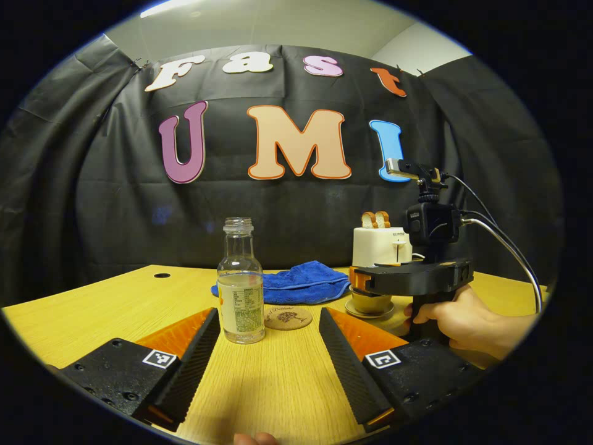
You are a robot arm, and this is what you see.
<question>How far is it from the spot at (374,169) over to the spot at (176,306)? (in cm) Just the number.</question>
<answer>77.2</answer>
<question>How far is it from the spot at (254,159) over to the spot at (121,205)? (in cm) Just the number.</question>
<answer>59.1</answer>
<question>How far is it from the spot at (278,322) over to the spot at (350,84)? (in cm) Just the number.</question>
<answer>100.0</answer>
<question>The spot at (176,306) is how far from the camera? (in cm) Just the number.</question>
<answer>33.4</answer>
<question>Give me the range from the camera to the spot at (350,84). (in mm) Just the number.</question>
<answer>651</answer>
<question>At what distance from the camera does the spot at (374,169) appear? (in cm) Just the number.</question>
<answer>67.0</answer>
